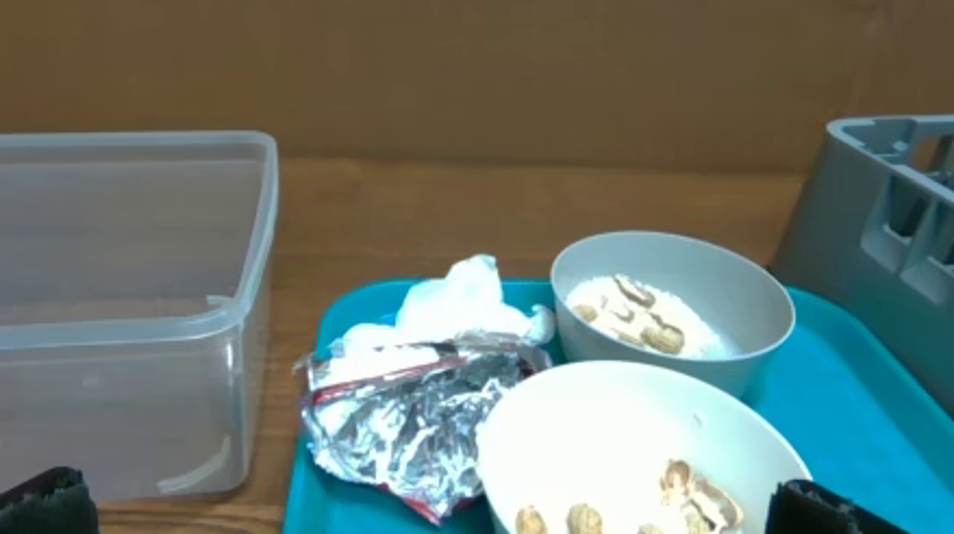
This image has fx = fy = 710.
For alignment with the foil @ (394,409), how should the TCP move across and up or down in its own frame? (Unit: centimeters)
left: 1.6 / down: 12.1
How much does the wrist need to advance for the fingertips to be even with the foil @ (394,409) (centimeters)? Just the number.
17.5
